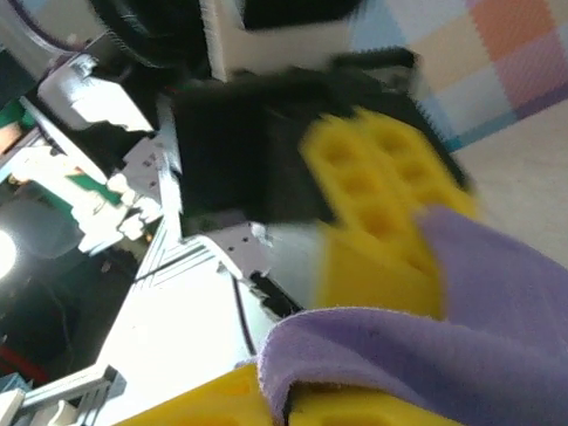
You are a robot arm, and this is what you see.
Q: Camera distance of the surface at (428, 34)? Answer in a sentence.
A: It's about 64.5 cm away.
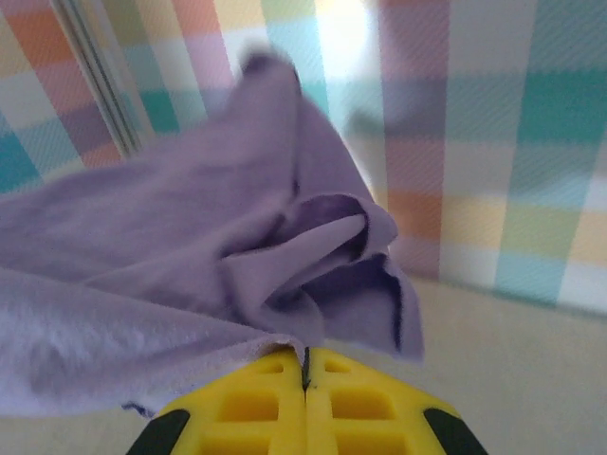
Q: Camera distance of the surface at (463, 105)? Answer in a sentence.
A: It's about 47.8 cm away.
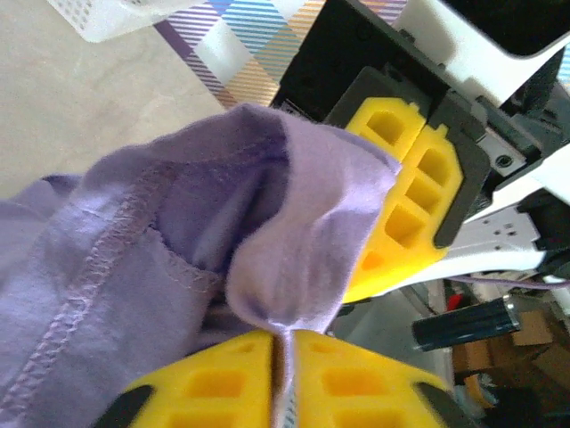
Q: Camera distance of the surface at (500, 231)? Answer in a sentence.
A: It's about 39.5 cm away.
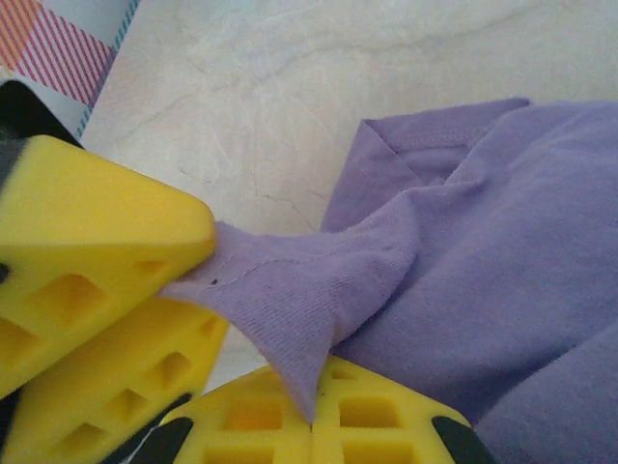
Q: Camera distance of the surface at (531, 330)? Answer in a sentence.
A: It's about 9.6 cm away.
